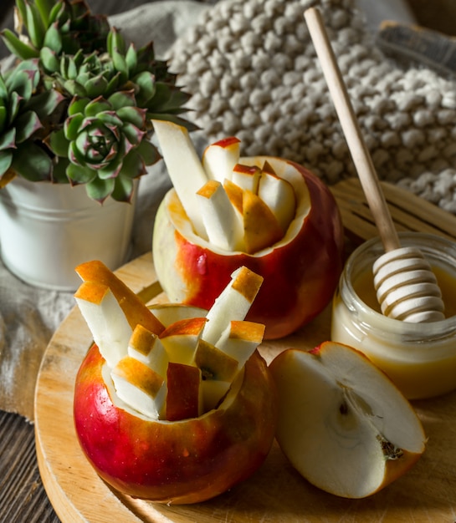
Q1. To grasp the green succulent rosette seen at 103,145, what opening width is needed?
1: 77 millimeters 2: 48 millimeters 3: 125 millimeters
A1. 2: 48 millimeters

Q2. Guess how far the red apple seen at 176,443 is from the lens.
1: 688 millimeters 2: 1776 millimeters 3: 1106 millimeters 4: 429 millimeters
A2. 4: 429 millimeters

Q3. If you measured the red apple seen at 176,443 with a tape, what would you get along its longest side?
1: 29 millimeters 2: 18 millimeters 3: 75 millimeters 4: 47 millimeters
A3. 3: 75 millimeters

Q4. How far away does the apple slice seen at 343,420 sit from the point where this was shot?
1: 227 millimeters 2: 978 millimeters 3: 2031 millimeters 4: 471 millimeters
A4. 4: 471 millimeters

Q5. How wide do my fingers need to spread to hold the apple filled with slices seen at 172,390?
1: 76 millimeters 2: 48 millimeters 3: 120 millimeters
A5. 1: 76 millimeters

